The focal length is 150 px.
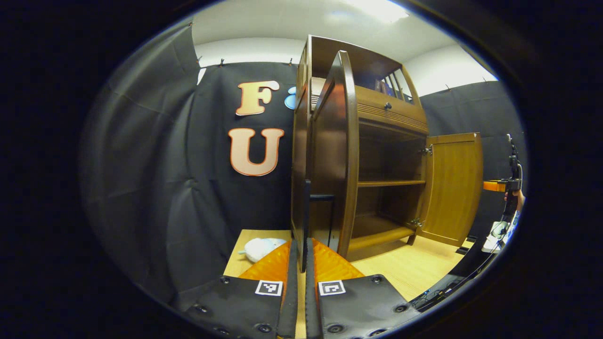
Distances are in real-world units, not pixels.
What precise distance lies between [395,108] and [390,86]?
470mm

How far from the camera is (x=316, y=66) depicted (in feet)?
2.398

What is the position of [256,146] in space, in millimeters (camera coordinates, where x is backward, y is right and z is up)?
(-864, -256, 176)

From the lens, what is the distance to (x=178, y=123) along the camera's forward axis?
0.620 m

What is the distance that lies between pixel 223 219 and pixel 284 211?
17.04 inches

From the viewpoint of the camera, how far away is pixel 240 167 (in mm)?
862

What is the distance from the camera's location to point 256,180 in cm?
89.1

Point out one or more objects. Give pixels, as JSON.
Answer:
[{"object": "upright handle", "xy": [306, 212]}]

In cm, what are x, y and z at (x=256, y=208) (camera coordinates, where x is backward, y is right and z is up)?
(-91.5, -28.1, -26.4)

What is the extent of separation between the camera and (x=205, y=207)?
799 mm

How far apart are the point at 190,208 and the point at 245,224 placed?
0.391 meters

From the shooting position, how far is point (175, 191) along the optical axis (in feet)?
1.986

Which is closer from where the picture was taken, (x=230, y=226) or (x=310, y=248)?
(x=310, y=248)

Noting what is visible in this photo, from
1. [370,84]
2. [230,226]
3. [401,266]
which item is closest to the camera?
[401,266]

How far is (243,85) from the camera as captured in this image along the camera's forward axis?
83.0cm

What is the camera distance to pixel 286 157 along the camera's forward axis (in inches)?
35.45

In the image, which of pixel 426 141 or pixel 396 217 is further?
pixel 396 217

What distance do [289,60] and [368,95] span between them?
918 mm
